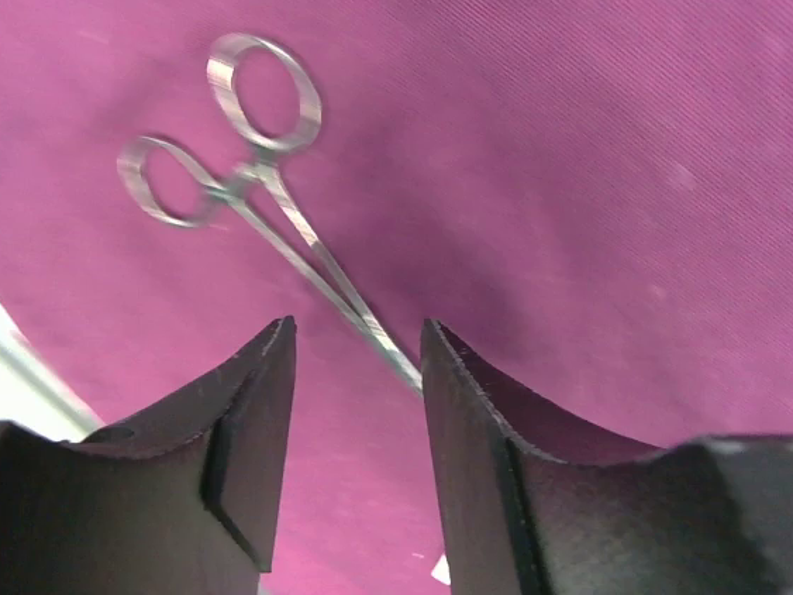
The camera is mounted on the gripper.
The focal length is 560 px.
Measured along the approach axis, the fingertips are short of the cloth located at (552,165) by 14 mm.
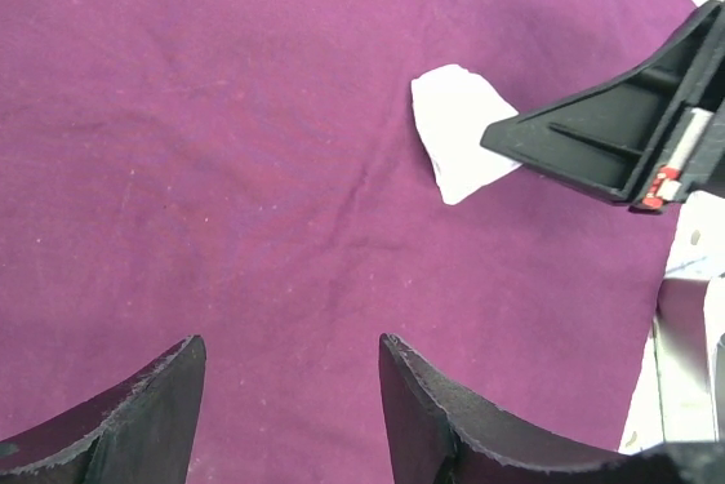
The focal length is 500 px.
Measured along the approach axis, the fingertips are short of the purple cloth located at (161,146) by 121 mm.
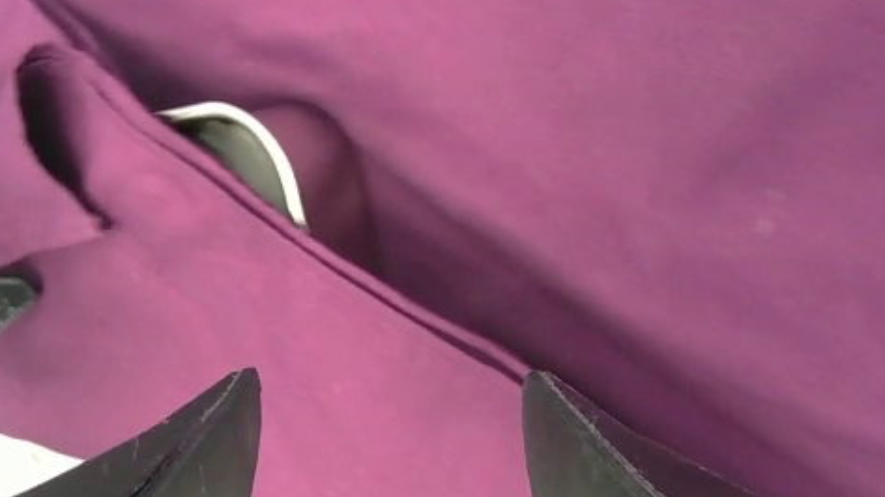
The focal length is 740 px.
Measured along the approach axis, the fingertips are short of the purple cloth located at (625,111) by 94 mm.
